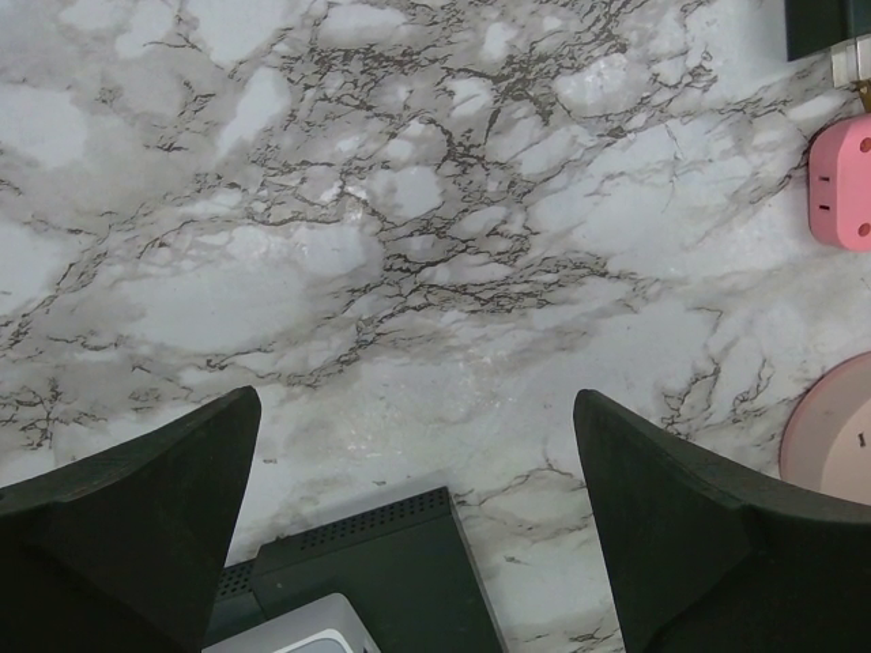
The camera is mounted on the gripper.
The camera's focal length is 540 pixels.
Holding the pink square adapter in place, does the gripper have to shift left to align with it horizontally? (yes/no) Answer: No
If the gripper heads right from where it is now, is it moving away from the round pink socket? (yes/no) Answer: No
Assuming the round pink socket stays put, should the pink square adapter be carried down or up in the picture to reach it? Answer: down
